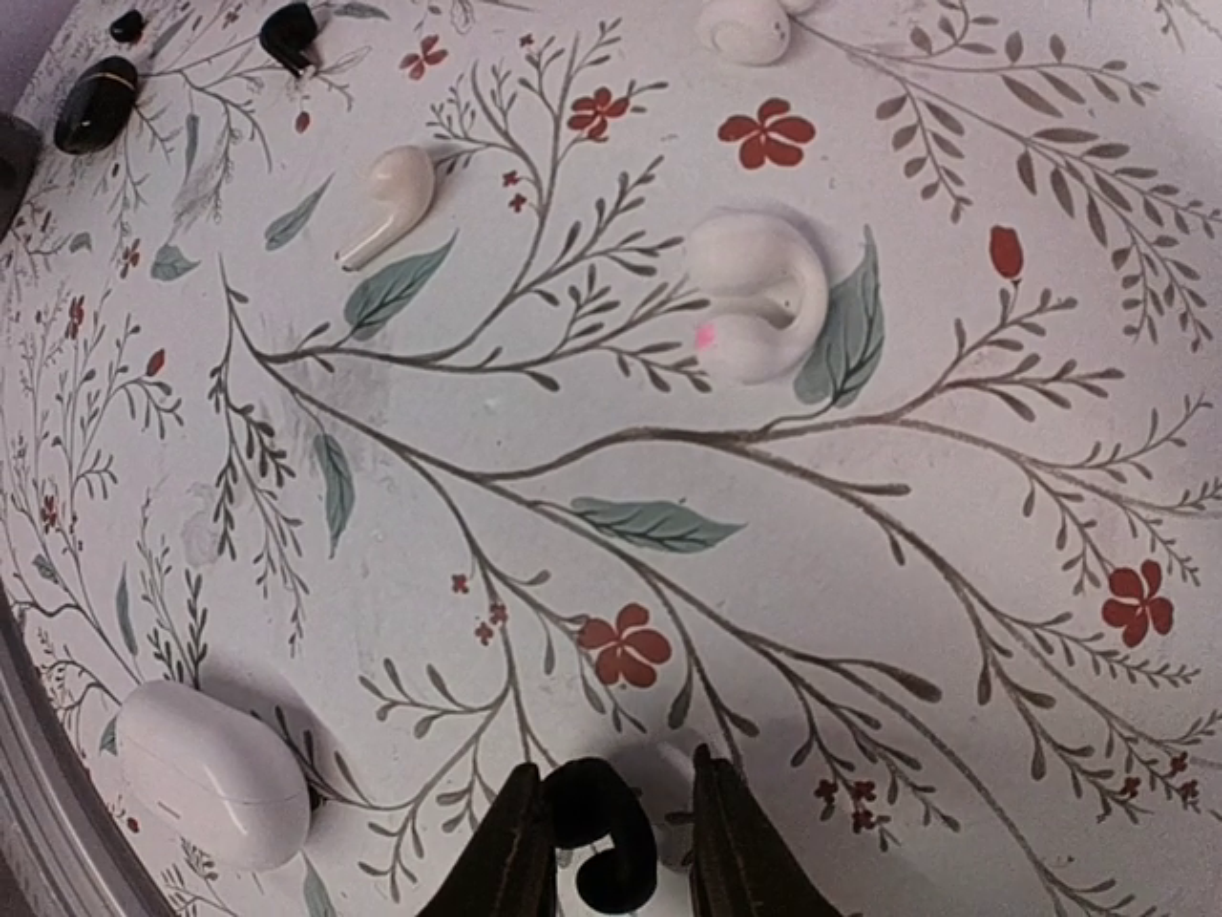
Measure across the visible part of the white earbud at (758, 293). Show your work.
True size ≈ 2.6 cm
Edge pixels: (758, 214), (758, 383)
Size in the image = 383 − 214 = 169 px
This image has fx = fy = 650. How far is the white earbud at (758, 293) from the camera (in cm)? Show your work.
Distance = focal length × true size / size in the image = 650 × 2.6 / 169 = 10.0 cm
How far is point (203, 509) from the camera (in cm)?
14.8
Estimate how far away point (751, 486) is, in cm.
10.4
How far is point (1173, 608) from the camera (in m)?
0.077
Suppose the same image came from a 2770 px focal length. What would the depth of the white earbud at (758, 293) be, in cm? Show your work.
Distance = focal length × true size / size in the image = 2770 × 2.6 / 169 = 42.6 cm
